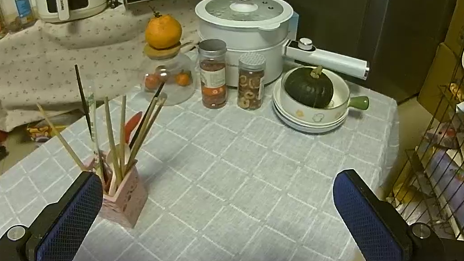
A horizontal line sweeps down the photo from the top edge. Which of the white cooker or the green squash does it touch first?
=> the white cooker
Sorting by position in the frame with the lowest in the image listed first, which of the green squash or the white cooker comes first?
=> the green squash
